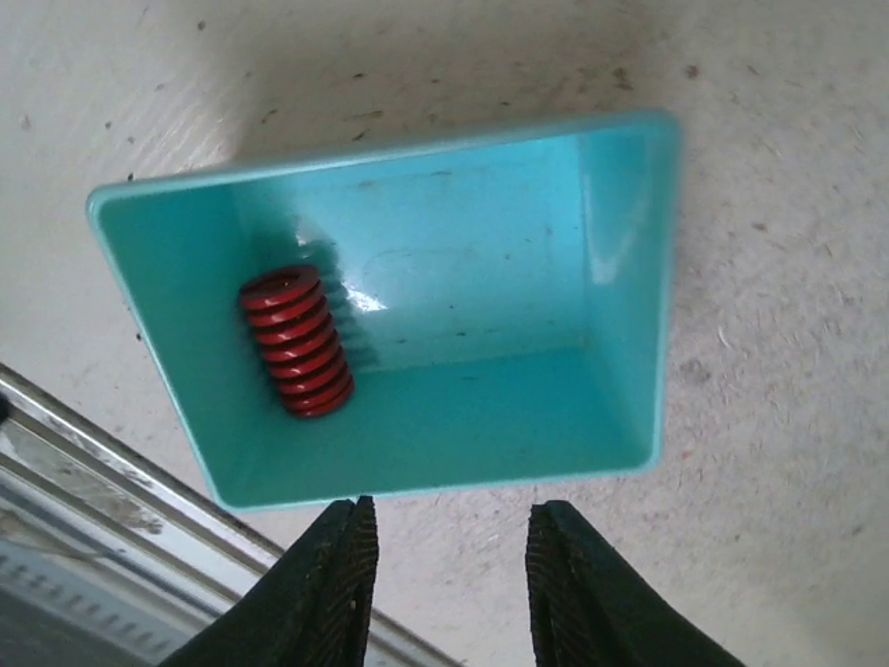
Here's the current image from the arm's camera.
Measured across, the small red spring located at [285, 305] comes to 2.8 centimeters.
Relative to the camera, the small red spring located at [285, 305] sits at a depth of 18.7 centimeters.
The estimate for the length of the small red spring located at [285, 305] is 5.7 centimeters.
